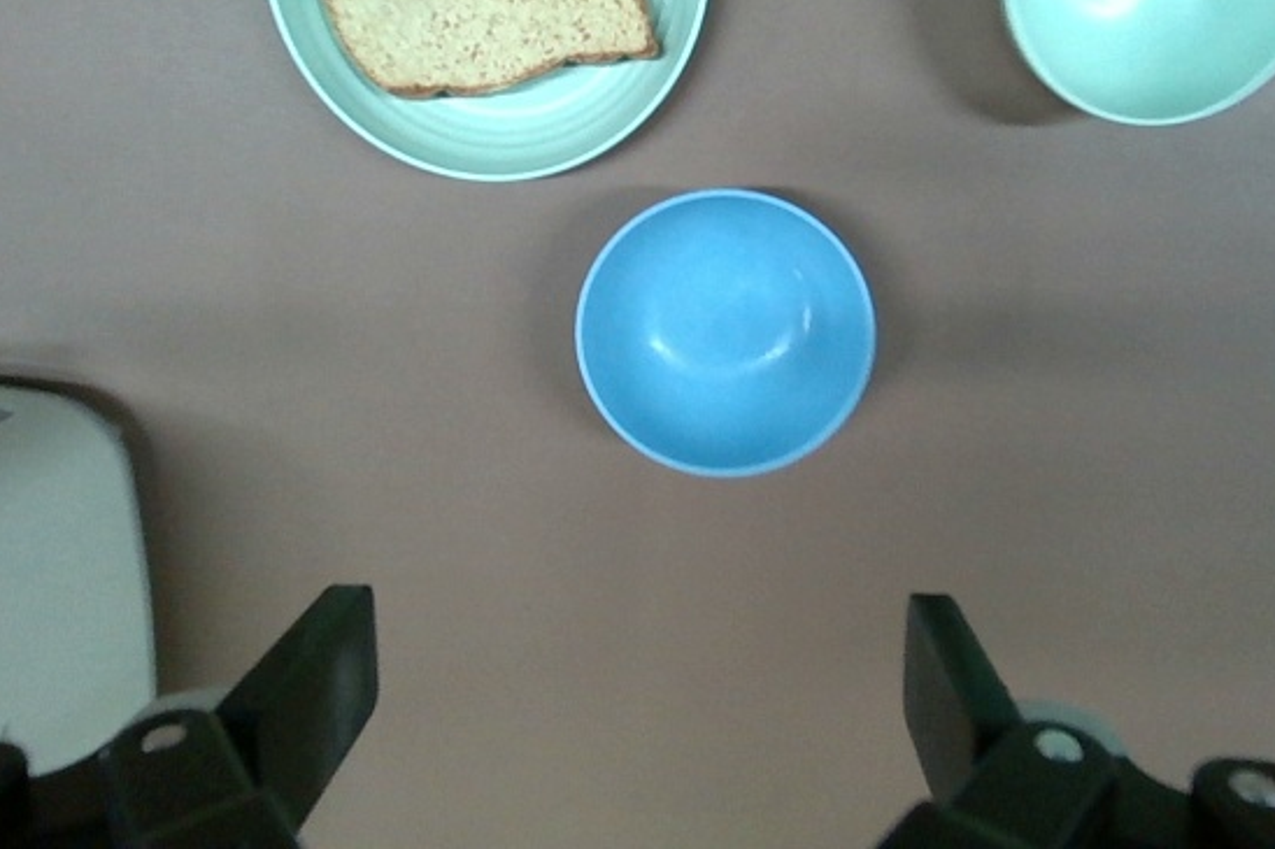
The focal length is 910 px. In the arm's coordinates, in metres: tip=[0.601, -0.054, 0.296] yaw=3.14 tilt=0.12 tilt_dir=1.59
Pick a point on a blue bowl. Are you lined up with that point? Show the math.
Blue bowl: pixel (727, 329)
Spot straight below the gripper: (676, 307)
Offset right in the picture ≈ 0.025 m
Offset up in the picture ≈ -0.013 m
Picture right, in the arm's axes = (cos(yaw), sin(yaw)) = (cos(3.14), sin(3.14)) = (-1.000, 0.002)
Picture up, in the arm's axes = (-sin(yaw), cos(yaw)) = (-0.002, -1.000)
Move = offset right * picture right + offset up * picture up = 0.025 * (-1.000, 0.002) + (-0.013) * (-0.002, -1.000) = (-0.025, 0.013) m
New position = tip + move = (0.601, -0.054) + (-0.025, 0.013) = (0.576, -0.041) m
Length of the move = sqrt((-0.025)^2 + 0.013^2) = 0.028 m
Lined up (within 0.02 m)? 0.028 >= 0.02, so no
